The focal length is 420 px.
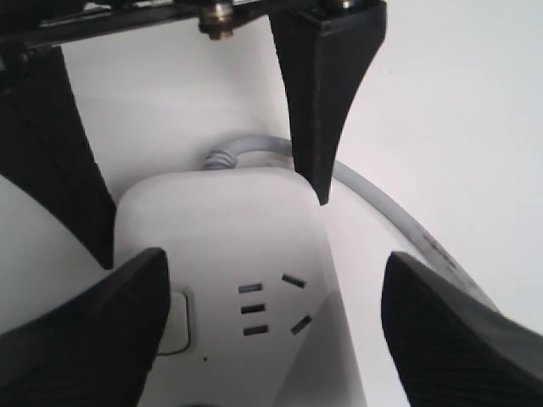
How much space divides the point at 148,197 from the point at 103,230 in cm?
1.9

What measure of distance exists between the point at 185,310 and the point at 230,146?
0.073 meters

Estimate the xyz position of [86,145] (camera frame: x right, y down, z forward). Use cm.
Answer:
(-5.5, -1.2, 12.6)

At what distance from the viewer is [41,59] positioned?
10.6 centimetres

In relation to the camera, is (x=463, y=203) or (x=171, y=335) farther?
(x=463, y=203)

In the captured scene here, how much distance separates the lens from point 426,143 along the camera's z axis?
195 millimetres

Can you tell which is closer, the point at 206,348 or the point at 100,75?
the point at 206,348

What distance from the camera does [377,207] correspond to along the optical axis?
0.175 meters

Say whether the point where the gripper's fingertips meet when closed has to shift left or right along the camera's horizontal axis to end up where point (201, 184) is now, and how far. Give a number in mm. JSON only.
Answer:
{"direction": "left", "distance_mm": 25}

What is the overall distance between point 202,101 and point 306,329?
0.359 ft

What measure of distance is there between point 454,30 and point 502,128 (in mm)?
63

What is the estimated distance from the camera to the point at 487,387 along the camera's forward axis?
0.223ft

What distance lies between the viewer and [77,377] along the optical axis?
69 mm

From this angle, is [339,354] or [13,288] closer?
[339,354]

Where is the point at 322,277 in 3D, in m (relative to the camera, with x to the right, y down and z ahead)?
(0.016, 0.029, 0.130)

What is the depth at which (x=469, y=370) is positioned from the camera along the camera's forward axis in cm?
7.4

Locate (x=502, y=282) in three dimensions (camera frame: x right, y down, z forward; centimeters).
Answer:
(9.4, 4.0, 17.1)

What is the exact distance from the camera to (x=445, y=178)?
0.188 meters

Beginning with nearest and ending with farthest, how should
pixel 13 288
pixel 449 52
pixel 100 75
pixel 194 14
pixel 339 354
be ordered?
1. pixel 194 14
2. pixel 339 354
3. pixel 13 288
4. pixel 100 75
5. pixel 449 52

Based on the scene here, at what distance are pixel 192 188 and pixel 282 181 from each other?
30 millimetres

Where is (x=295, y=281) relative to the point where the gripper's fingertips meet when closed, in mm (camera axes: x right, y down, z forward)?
(6, -4, 8)

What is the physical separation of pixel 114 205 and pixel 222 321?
0.054m

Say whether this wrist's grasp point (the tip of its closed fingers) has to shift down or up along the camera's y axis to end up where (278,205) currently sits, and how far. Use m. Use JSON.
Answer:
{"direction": "up", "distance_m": 0.027}

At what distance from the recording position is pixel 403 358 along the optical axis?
0.106 metres

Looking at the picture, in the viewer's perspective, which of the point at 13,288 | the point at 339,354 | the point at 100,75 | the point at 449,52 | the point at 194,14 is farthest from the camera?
the point at 449,52

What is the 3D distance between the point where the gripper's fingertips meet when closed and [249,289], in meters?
0.010

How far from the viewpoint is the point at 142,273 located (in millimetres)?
100
